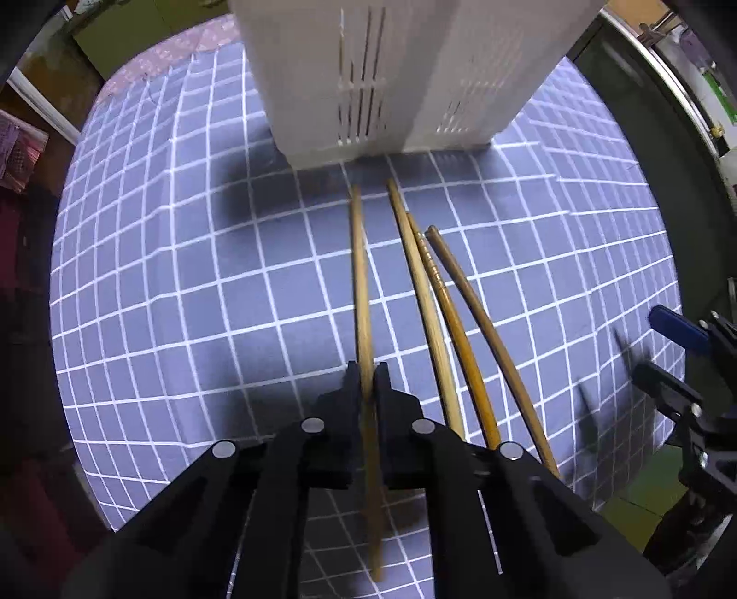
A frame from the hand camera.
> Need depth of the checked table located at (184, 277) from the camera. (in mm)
128 millimeters.
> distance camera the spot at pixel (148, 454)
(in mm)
113 millimeters.
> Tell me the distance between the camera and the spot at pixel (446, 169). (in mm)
143 millimeters.
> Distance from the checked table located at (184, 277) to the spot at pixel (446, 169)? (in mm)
154 millimeters.
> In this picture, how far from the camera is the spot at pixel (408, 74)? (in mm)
77 millimeters.
